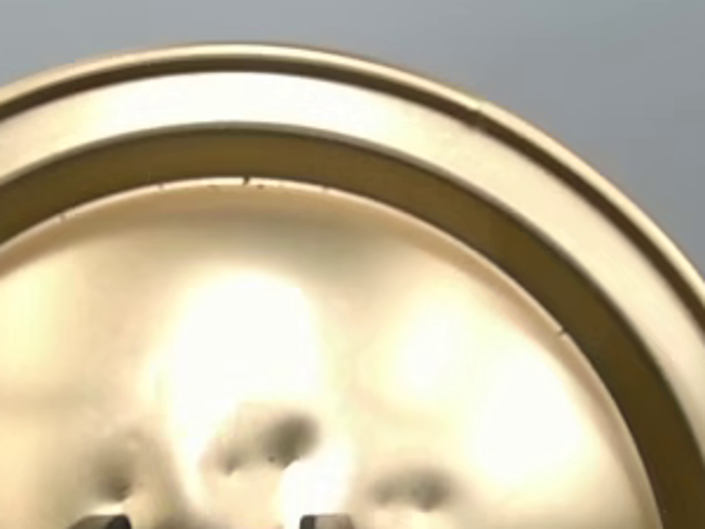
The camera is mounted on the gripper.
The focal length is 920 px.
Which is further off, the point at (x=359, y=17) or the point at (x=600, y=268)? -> The point at (x=359, y=17).
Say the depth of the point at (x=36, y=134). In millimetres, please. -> 151 millimetres.
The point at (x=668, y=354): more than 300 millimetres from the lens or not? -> No.
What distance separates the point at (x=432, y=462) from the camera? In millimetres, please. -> 145 millimetres.
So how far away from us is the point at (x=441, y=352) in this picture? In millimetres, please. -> 149 millimetres.
